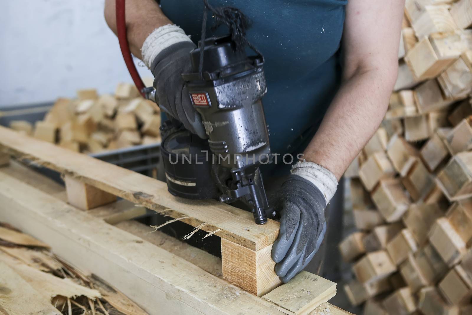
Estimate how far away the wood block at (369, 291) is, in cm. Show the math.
Edge pixels: (348, 300), (387, 280)
Actual size ≈ 23.7 cm
Size in pixels = √((387 − 348)² + (300 − 280)²) = 44 px
Focal length ≈ 420 px
Distance = focal length × actual size / size in pixels = 420 × 23.7 / 44 = 226.2 cm
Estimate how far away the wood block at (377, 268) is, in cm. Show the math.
Edge pixels: (355, 276), (390, 258)
Actual size ≈ 20.3 cm
Size in pixels = √((390 − 355)² + (276 − 258)²) = 39 px
Distance = focal length × actual size / size in pixels = 420 × 20.3 / 39 = 218.6 cm
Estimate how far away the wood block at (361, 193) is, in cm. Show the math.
Edge pixels: (357, 178), (363, 208)
Actual size ≈ 17.3 cm
Size in pixels = √((363 − 357)² + (208 − 178)²) = 31 px
Distance = focal length × actual size / size in pixels = 420 × 17.3 / 31 = 234.4 cm
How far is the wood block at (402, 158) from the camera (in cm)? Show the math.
Edge pixels: (387, 145), (412, 165)
Actual size ≈ 15.6 cm
Size in pixels = √((412 − 387)² + (165 − 145)²) = 32 px
Distance = focal length × actual size / size in pixels = 420 × 15.6 / 32 = 204.8 cm
